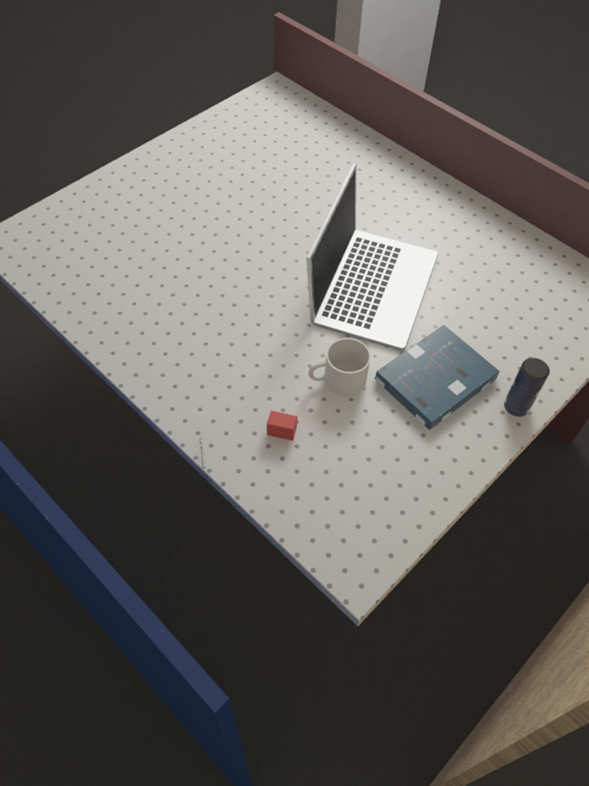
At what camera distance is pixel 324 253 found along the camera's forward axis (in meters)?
1.482

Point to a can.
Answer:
(526, 386)

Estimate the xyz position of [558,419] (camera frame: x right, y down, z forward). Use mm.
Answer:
(779, 78, 2103)

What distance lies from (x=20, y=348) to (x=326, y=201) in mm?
1144

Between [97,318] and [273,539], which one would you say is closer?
[273,539]

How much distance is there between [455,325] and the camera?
1.563 m

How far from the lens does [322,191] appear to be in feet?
5.915

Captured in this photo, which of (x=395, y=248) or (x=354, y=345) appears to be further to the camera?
(x=395, y=248)

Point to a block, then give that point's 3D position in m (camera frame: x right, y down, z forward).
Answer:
[281,425], at (-0.024, 0.062, 1.359)

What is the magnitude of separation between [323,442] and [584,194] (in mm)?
828

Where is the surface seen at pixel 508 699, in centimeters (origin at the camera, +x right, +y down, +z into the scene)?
(44.3, 63.3, 147.2)

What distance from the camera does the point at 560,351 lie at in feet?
5.012

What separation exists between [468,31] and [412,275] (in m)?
2.387

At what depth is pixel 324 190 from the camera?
180.5cm

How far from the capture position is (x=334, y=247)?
1554 mm

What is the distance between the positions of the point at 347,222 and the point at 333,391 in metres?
0.412

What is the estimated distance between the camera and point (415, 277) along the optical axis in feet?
5.334

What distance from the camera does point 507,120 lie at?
3038 millimetres

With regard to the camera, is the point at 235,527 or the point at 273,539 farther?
the point at 235,527
